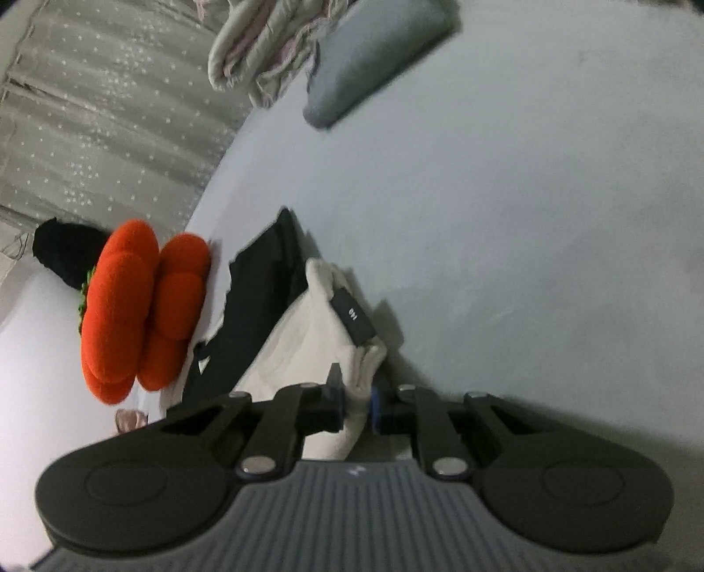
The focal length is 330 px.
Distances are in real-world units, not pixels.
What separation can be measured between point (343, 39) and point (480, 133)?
0.260 meters

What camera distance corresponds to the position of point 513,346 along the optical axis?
4.69 inches

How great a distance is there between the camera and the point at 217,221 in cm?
73.0

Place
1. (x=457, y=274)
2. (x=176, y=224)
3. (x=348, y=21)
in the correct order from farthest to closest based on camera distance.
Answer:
(x=176, y=224) → (x=348, y=21) → (x=457, y=274)

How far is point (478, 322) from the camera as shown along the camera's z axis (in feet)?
0.447

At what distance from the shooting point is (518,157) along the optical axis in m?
0.144

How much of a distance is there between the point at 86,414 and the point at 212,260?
6.000 ft

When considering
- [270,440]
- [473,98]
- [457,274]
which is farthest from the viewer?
[473,98]

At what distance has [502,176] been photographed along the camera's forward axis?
149mm

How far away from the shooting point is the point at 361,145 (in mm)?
282

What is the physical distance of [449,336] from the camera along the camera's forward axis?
146 millimetres

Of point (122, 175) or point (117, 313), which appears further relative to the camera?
point (122, 175)

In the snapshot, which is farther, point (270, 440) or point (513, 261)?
point (513, 261)

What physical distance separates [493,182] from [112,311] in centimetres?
54.7

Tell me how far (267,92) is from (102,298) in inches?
27.60

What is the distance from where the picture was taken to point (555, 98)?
13.1cm

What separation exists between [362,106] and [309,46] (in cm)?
62.4

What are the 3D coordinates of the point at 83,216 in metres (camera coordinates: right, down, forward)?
(-2.167, -0.601, 1.893)

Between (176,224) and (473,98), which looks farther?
(176,224)

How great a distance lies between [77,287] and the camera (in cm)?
192.9

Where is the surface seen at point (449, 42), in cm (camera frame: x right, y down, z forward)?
(8.7, -23.1, 22.8)

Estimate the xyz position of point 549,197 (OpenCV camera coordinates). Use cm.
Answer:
(8.8, -4.2, 12.4)

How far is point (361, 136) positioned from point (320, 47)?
20.0 cm
